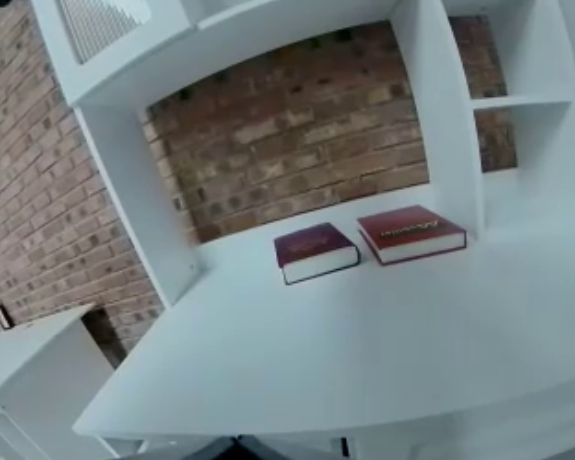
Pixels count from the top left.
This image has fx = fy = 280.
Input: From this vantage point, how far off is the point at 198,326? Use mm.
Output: 486 mm
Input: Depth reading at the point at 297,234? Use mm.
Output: 723 mm
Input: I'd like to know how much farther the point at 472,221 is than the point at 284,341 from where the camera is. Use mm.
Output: 164 mm
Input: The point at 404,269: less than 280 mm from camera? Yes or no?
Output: no
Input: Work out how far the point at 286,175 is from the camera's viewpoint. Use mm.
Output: 821 mm
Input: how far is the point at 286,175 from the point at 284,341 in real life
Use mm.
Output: 542 mm
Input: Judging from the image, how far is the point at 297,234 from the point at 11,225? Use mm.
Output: 1238 mm
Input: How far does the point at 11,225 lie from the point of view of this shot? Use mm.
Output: 895 mm
